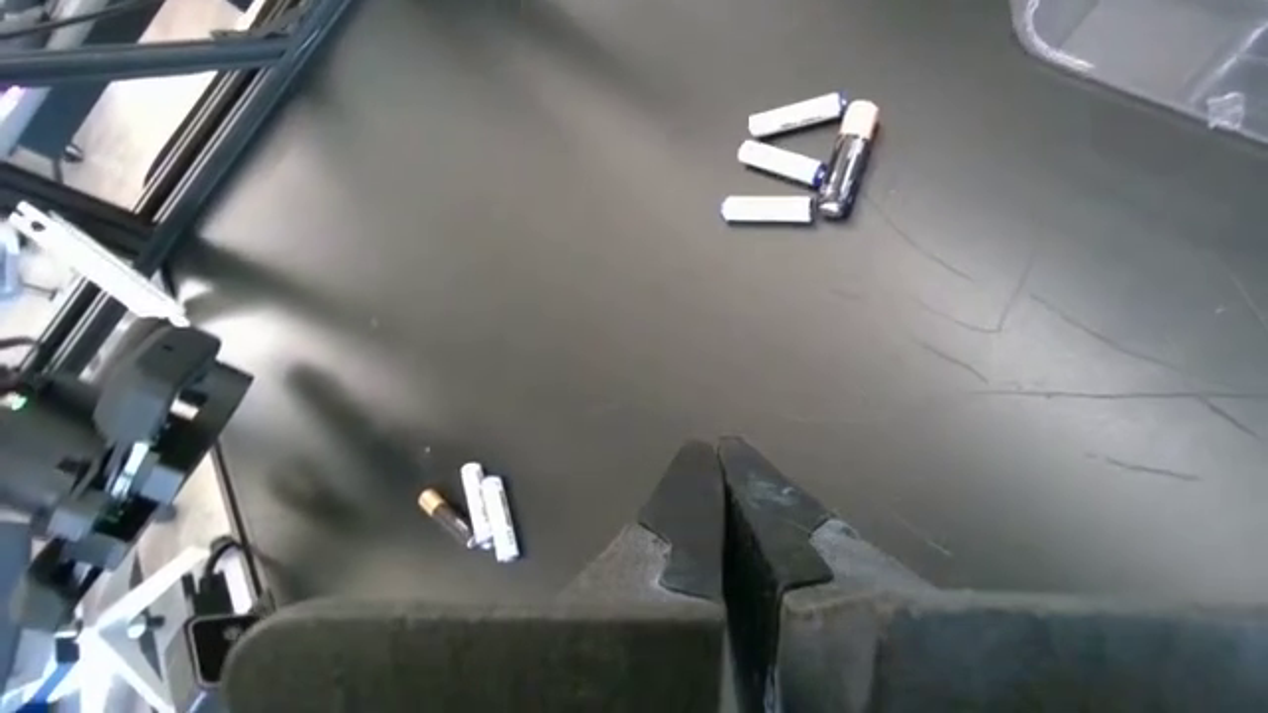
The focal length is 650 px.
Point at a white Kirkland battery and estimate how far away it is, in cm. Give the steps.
Location: (745, 208)
Edge pixels: (722, 209), (811, 209)
Span in the image = 811 - 722 = 89 px
Real span ~ 4.2 cm
Depth = focal length * real span / span in the image = 650 * 4.2 / 89 = 30.7 cm
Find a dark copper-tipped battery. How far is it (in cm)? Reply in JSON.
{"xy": [442, 513], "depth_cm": 33.4}
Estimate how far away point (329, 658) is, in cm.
3.6
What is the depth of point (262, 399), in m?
0.46
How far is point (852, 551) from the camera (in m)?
0.07
